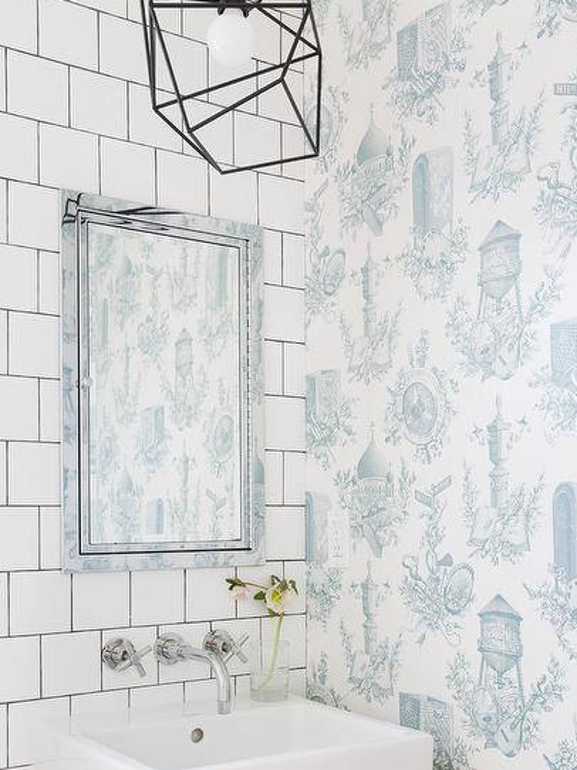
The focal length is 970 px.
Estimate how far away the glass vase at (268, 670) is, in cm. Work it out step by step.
Edges: (271, 638), (268, 702)
Physical size: about 15.0 cm
Size in pixels = sqrt((271 - 268)^2 + (702 - 638)^2) = 64 px
Distance from the camera = focal length * physical size / size in pixels = 970 * 15.0 / 64 = 227.3 cm
